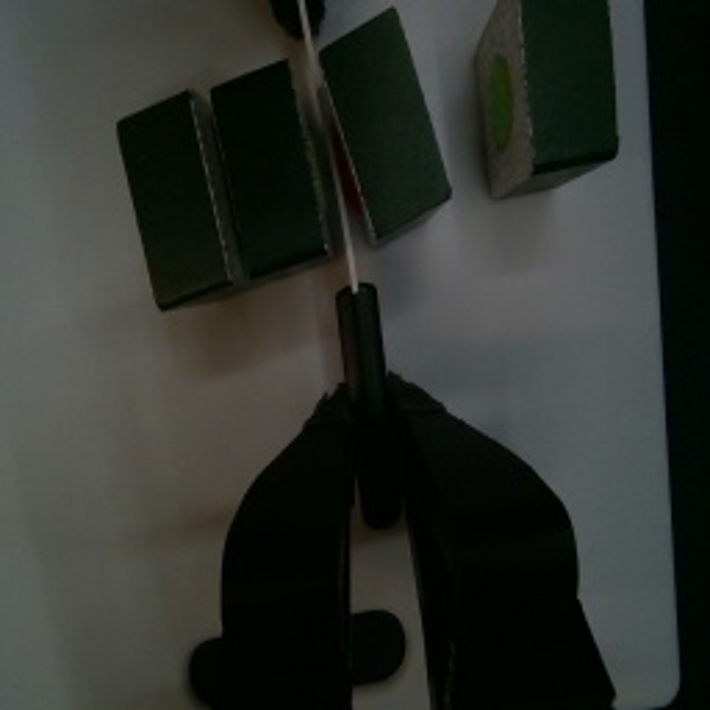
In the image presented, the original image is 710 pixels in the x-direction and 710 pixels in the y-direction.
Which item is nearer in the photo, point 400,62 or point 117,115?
point 400,62

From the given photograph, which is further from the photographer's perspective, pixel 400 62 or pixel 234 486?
pixel 234 486

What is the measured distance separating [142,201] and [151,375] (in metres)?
0.055

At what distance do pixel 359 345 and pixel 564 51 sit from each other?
2.86 inches

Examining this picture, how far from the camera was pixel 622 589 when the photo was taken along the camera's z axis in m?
0.151

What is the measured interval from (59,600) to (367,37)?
0.172m

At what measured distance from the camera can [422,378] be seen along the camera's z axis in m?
0.144

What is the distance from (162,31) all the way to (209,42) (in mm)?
15

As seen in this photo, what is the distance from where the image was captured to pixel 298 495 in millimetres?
83

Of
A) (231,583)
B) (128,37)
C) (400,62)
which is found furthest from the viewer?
(128,37)

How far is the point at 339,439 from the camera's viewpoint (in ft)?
0.330

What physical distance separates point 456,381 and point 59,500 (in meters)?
0.140

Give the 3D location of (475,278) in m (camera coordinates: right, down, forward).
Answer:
(0.038, -0.018, 0.141)

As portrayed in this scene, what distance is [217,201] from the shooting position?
0.104 meters

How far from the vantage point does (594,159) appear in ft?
0.332

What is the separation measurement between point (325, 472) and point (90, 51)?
0.422 feet

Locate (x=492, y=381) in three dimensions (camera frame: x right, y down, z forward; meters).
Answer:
(0.045, 0.007, 0.145)

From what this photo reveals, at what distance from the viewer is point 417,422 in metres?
0.105

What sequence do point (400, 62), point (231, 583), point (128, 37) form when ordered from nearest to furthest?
point (231, 583) < point (400, 62) < point (128, 37)

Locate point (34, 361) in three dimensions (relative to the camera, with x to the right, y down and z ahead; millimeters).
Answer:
(-109, 2, 145)

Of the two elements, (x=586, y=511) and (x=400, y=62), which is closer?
(x=400, y=62)

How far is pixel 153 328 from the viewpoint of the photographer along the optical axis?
0.471 feet

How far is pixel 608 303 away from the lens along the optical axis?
0.142m
